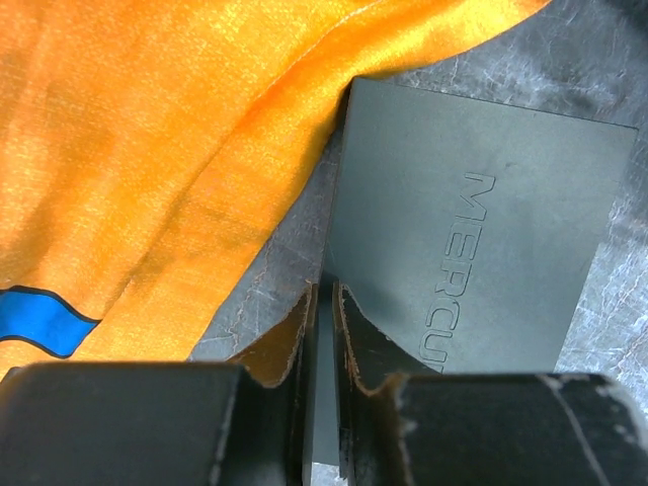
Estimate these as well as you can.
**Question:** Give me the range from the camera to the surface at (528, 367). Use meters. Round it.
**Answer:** 0.16 m

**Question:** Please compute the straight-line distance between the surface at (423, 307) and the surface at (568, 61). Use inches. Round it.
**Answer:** 4 in

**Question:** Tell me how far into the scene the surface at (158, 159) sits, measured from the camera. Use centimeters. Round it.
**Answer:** 13 cm

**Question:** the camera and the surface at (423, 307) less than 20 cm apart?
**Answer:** yes

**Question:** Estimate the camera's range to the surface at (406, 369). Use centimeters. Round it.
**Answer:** 8 cm

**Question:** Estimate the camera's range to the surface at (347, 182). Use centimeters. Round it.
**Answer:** 14 cm

